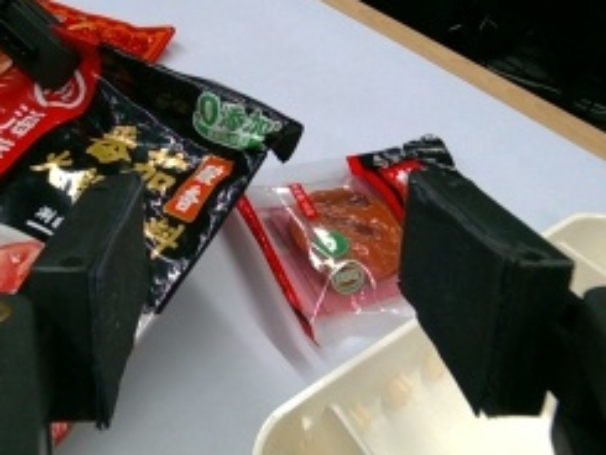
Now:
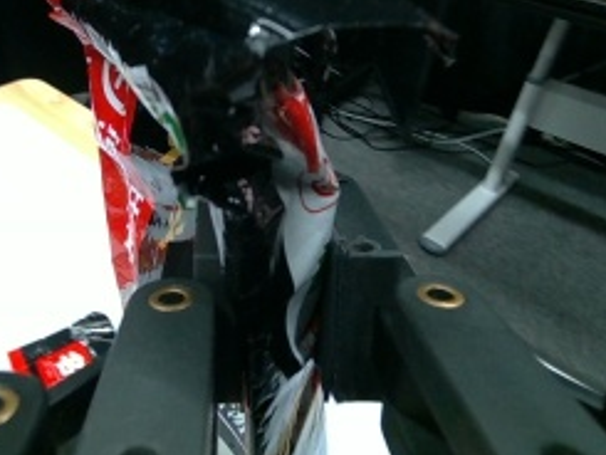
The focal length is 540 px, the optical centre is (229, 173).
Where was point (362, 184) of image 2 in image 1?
hidden
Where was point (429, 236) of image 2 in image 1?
hidden
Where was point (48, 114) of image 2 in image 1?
out of view
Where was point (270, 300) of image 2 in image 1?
moved
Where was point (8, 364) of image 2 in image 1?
[339, 172]
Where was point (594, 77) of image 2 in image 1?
out of view
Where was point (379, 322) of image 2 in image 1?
on the gripper
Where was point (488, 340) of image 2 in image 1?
on the gripper
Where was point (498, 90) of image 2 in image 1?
out of view
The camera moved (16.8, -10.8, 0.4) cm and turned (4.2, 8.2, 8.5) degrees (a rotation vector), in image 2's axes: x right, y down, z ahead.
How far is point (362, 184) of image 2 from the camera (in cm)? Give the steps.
Match in image 1: hidden, so can't triangulate
Depth by eye ≈ 167.7 cm
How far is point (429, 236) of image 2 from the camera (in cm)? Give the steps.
Match in image 1: hidden, so can't triangulate
Depth by eye ≈ 145.2 cm
